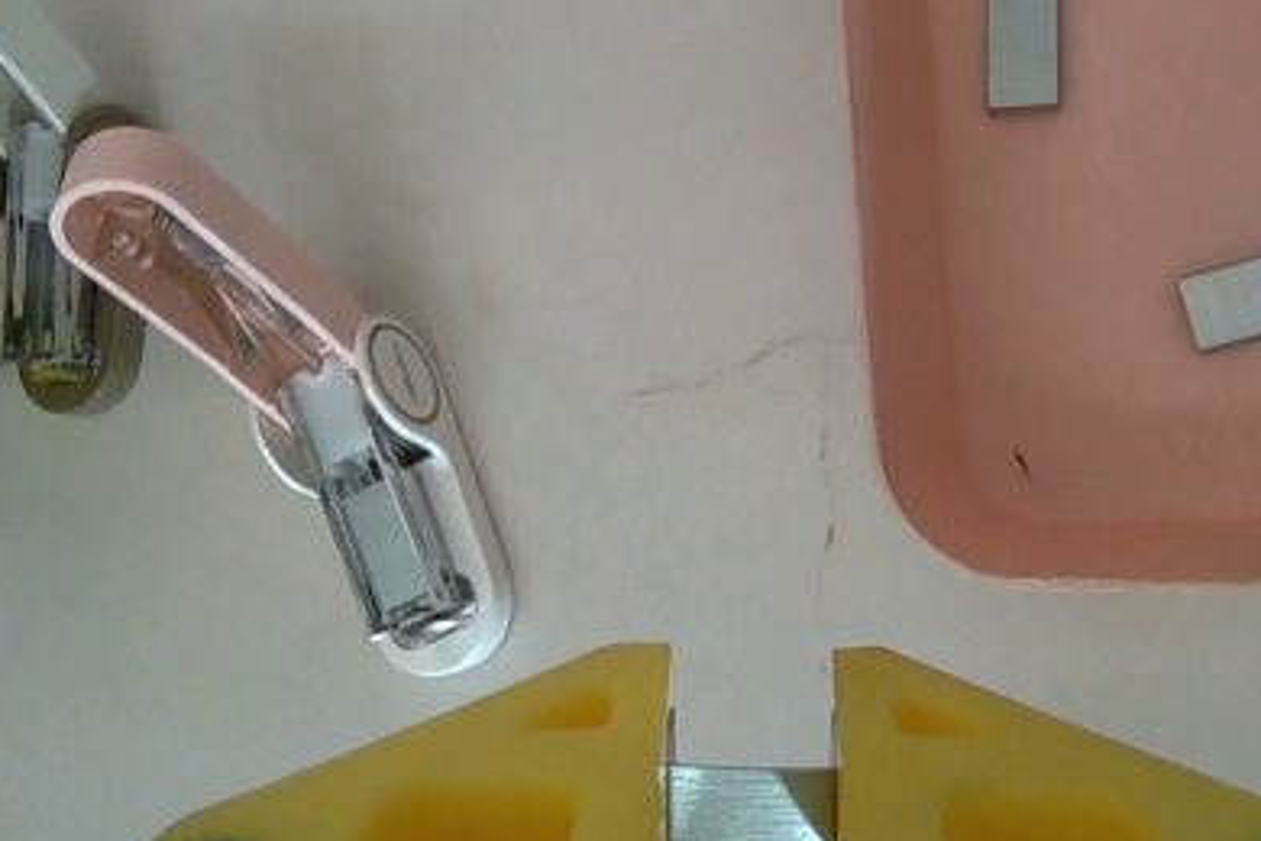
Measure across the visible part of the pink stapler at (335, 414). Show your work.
Physical size ~ 11.1 cm
Endpoints: (108, 131), (507, 628)
Size in pixels = sqrt((507 - 108)**2 + (628 - 131)**2) = 637 px
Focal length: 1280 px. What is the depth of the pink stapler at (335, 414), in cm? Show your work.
Depth = focal length * physical size / size in pixels = 1280 * 11.1 / 637 = 22.3 cm
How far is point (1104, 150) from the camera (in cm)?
21.8
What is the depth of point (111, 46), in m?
0.294
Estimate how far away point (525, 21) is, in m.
0.261
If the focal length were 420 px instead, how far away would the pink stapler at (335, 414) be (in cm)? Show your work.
Depth = focal length * physical size / size in pixels = 420 * 11.1 / 637 = 7.3 cm
